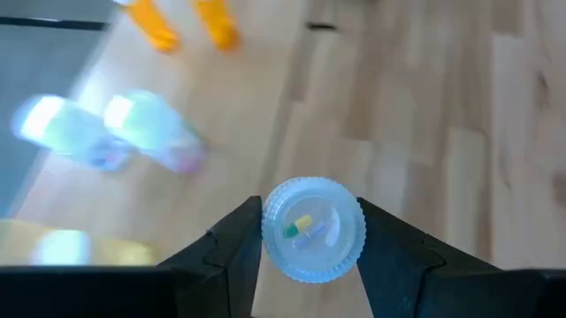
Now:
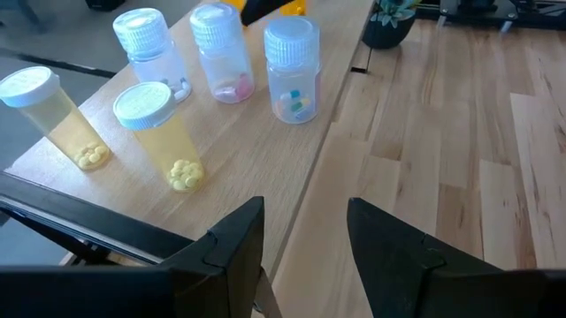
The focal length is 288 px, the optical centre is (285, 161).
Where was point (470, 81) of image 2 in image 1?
[450, 25]
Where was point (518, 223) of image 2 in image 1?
[481, 197]
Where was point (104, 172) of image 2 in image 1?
hidden
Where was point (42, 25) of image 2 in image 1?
out of view
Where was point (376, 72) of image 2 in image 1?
[345, 27]
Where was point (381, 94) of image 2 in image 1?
[351, 56]
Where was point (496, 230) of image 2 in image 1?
[459, 207]
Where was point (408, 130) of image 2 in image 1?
[378, 101]
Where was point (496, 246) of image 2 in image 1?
[457, 224]
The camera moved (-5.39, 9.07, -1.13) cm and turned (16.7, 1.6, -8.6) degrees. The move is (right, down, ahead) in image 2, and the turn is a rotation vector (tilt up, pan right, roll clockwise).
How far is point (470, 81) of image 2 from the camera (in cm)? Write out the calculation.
In image 1: (450, 25)
Lens distortion: small
Corrected for the turn = (450, 25) rotated by (-16.7, -1.6, 8.6) degrees = (439, 141)
Disparity in y = 141 - 81 = 60 px
Pixels from centre = 141 - 161 = -20 px
Depth = (focal length * move down - pixels from centre * move ahead) / disparity = (288 * 9.07 - (-20) * (-1.13)) / 60 = (2612.16 - 22.6) / 60 = 2589.56 / 60 = 43.2 cm
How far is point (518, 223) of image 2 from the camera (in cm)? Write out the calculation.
In image 1: (481, 197)
Lens distortion: small
Corrected for the turn = (481, 197) rotated by (-16.7, -1.6, 8.6) degrees = (473, 318)
Disparity in y = 318 - 223 = 95 px
Pixels from centre = 318 - 161 = 157 px
Depth = (focal length * move down - pixels from centre * move ahead) / disparity = (288 * 9.07 - 157 * (-1.13)) / 95 = (2612.16 - (-177.41)) / 95 = 2789.57 / 95 = 29.4 cm
